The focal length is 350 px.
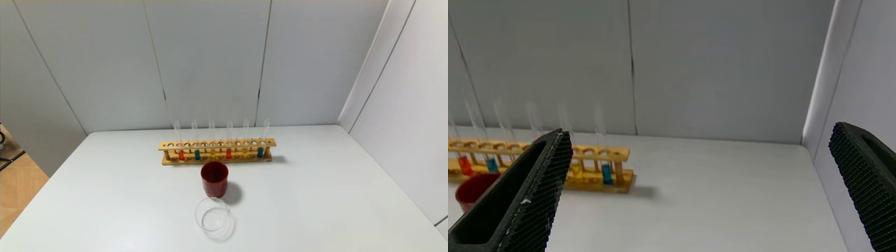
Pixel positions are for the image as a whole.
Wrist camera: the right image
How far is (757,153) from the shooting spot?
807mm

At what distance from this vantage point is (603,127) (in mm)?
863

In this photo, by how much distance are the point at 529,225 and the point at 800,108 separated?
2.560ft

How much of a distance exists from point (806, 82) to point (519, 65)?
641mm

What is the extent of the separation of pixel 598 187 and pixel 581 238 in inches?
4.77

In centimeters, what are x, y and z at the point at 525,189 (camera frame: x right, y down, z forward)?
(-3.9, 1.7, 9.2)

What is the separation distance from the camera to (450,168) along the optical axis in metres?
0.722

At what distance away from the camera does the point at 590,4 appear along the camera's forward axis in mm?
721

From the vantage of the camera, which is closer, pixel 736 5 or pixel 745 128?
pixel 736 5

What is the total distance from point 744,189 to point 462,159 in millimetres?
567

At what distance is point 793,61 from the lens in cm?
74.3

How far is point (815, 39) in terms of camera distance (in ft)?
2.352

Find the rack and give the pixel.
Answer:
(514,147)

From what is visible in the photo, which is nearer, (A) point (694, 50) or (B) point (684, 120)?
(A) point (694, 50)

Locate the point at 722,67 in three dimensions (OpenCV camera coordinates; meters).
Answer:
(0.109, -0.123, 0.765)

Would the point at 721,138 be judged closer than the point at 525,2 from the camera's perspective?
No

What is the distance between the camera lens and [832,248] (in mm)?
569

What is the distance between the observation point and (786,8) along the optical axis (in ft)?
2.269
